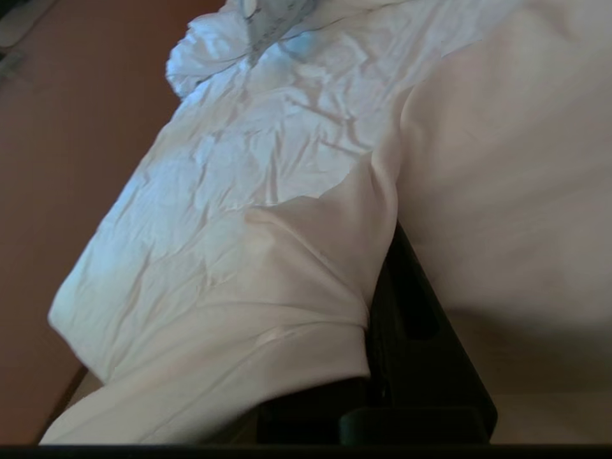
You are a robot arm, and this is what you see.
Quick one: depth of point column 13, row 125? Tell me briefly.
1.940 m.
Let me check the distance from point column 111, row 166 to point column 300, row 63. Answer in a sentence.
My estimate is 1.521 m.
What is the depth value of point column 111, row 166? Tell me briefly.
2.254 m.
